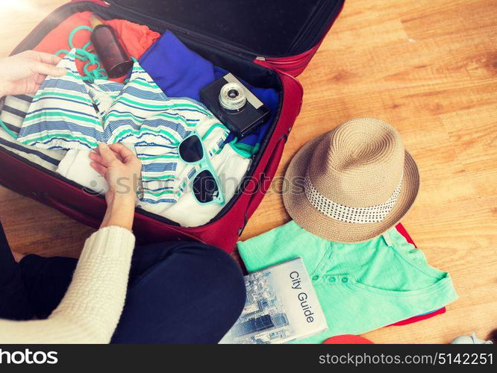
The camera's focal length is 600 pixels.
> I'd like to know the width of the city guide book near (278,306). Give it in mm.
I'd put it at 159 millimeters.
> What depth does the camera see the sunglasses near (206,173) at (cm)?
Somewhere near 113.3 centimeters.
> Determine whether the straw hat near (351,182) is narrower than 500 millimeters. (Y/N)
Y.
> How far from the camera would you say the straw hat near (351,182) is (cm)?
Around 106.0 centimeters.
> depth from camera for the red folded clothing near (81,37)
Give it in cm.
I'd say 126.0 centimeters.
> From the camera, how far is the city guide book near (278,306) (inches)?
Somewhere near 45.4 inches.
